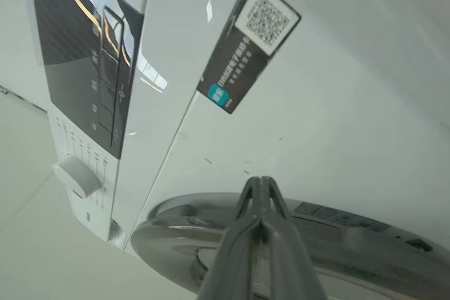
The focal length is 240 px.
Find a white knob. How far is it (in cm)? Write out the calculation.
Position in the image: (76, 176)
Edge pixels: (62, 159), (90, 194)
Apparent span = sqrt((90 - 62)**2 + (194 - 159)**2) = 45 px
Actual span ~ 5.5 cm
Distance from the camera = focal length * actual span / apparent span = 240 * 5.5 / 45 = 29.3 cm
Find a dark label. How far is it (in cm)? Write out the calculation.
Position in the image: (247, 52)
Edge pixels: (223, 33), (266, 65)
Apparent span = sqrt((266 - 223)**2 + (65 - 33)**2) = 54 px
Actual span ~ 3.0 cm
Distance from the camera = focal length * actual span / apparent span = 240 * 3.0 / 54 = 13.3 cm
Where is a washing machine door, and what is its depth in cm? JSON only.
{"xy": [360, 259], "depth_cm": 17.8}
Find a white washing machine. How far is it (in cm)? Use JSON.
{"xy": [337, 135], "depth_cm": 15.2}
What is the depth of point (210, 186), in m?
0.239
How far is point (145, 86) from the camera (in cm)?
18.0
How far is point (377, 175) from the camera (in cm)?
16.4
